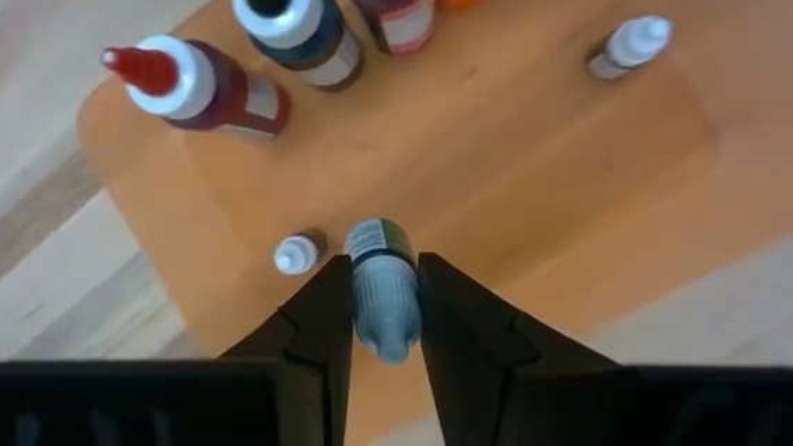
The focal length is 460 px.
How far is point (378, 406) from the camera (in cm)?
25.4
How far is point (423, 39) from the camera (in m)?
0.22
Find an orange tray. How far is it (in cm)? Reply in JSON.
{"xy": [513, 208], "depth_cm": 23.2}
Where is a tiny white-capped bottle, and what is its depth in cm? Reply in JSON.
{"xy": [626, 49], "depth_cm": 18.4}
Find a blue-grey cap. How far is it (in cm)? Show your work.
Location: (381, 292)
Opposite edges: (388, 255), (388, 362)
Span in the image = 362 - 255 = 107 px
Physical span ≈ 2.5 cm
Distance from the camera = focal length · physical span / span in the image = 460 · 2.5 / 107 = 10.7 cm
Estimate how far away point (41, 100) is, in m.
0.28
